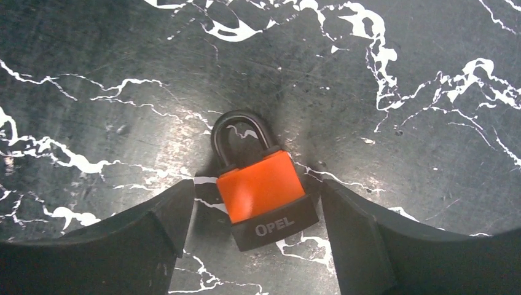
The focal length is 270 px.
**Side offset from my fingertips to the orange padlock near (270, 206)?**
0.5 in to the right

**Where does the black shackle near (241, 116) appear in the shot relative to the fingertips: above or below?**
above

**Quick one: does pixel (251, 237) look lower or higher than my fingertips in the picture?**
lower

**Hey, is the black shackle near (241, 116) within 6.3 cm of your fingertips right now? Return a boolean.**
true

